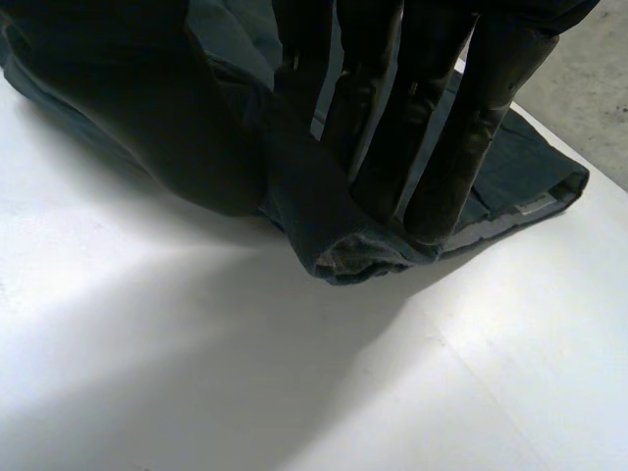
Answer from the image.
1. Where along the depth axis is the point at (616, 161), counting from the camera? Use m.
0.557 m.
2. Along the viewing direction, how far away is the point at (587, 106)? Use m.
0.568 m.
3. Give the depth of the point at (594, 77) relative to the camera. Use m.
0.555 m.
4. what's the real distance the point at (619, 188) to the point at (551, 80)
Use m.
0.192 m.
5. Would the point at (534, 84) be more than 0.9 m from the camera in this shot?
No.
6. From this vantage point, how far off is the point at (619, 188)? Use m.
0.538 m.
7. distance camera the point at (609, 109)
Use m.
0.550 m.
